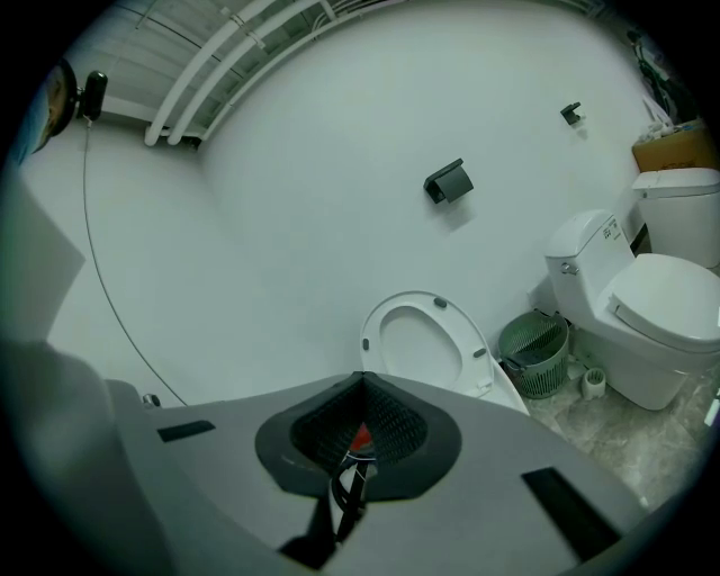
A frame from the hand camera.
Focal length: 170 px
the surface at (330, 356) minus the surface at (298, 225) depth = 142 mm.
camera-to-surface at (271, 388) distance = 680 mm.
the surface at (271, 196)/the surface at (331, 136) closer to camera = The surface at (331, 136).
